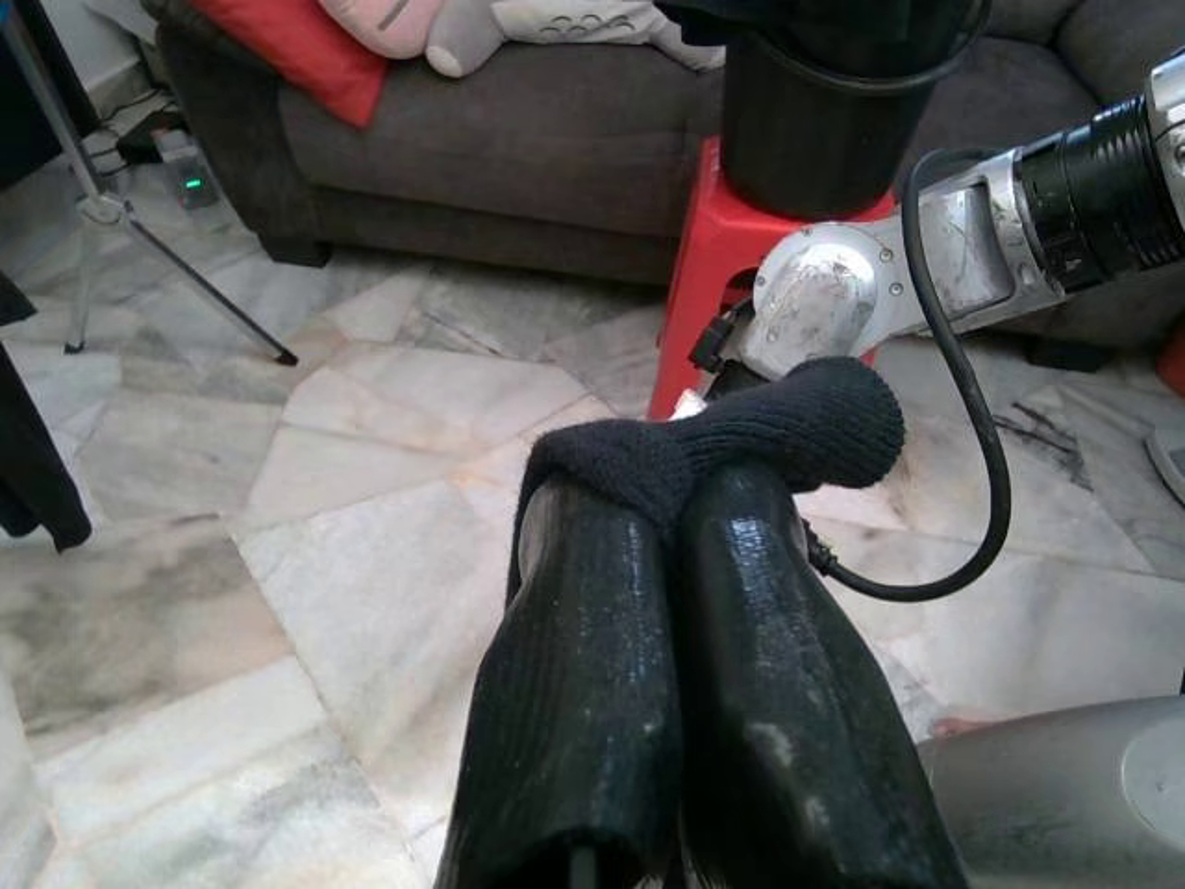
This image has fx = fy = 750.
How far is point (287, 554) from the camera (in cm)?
107.1
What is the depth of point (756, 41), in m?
0.774
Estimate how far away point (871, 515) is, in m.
1.143
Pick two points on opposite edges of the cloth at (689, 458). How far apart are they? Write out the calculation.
Real span ≈ 5.2 cm
Edge pixels: (518, 498), (901, 409)
Span in pixels = √((901 − 518)² + (498 − 409)²) = 393 px
